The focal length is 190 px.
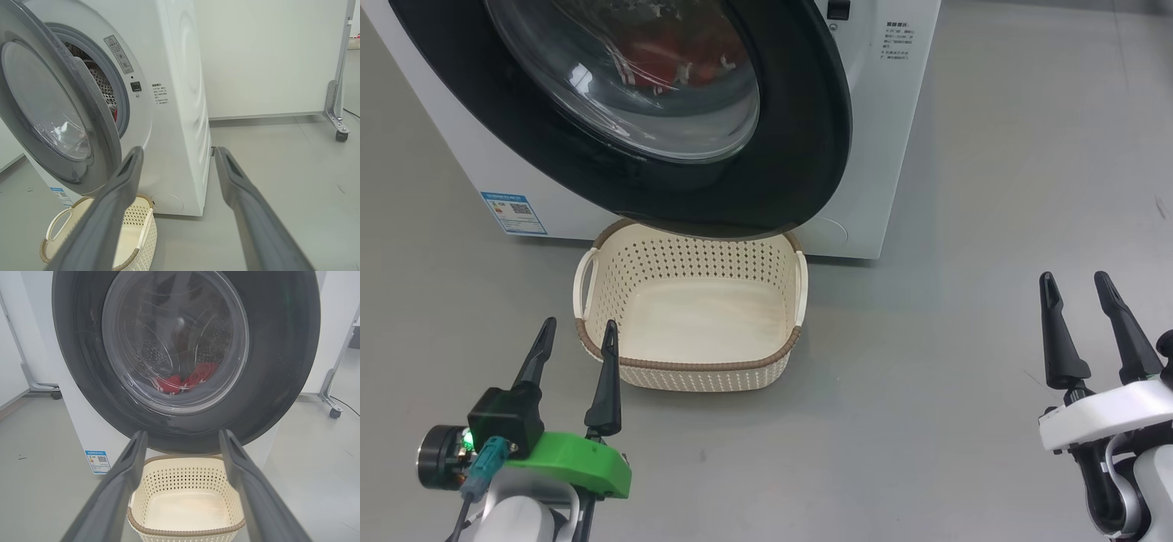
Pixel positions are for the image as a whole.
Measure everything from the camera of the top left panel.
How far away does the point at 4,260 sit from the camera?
22.07 inches

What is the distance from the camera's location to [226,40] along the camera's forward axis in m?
0.861

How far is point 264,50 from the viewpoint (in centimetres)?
85.3

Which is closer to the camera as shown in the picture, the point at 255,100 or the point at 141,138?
the point at 141,138

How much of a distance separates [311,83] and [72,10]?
965 mm

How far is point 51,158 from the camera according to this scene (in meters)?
0.534

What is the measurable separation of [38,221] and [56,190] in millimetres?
194

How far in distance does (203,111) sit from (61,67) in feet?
1.881

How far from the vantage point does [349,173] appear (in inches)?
24.28

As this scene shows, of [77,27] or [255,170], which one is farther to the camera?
[255,170]

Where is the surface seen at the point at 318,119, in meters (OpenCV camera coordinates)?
(0.710, -0.080, 0.969)

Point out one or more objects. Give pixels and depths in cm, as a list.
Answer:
- door (44, 113): 51.7 cm

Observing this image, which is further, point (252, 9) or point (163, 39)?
point (252, 9)

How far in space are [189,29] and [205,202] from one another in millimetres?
551

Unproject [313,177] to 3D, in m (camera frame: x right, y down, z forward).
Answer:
(0.464, 0.146, 0.635)

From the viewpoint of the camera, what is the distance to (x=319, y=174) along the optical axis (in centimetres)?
64.2

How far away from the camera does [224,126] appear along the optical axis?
1.087 meters

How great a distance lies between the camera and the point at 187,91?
1.567 ft
